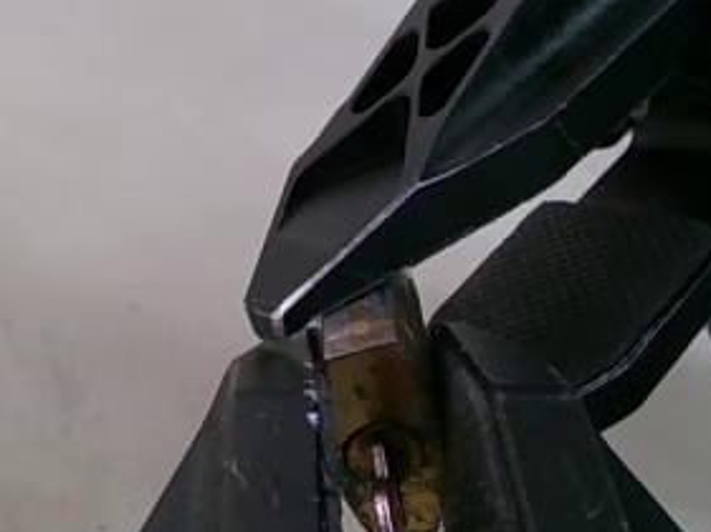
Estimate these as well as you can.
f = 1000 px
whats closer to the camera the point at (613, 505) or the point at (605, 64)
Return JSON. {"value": "point at (613, 505)"}
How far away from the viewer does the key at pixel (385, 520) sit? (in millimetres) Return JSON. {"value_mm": 92}
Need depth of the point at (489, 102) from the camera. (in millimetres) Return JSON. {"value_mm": 98}
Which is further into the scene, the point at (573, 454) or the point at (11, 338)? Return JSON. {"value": "point at (11, 338)"}
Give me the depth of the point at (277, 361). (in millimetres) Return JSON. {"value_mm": 87}
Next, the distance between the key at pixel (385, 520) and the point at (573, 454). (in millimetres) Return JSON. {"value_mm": 24}
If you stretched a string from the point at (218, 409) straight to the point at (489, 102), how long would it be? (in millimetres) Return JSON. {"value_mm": 40}
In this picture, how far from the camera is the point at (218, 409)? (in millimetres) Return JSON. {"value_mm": 81}
